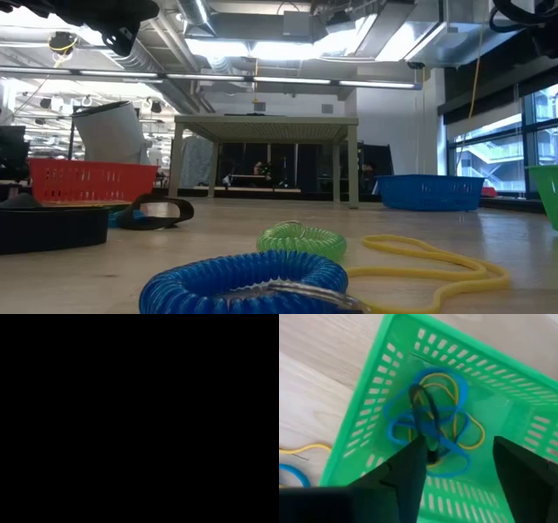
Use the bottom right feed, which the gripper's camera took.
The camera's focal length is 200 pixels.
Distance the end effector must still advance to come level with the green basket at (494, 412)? 6.8 cm
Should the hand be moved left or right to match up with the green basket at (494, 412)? right
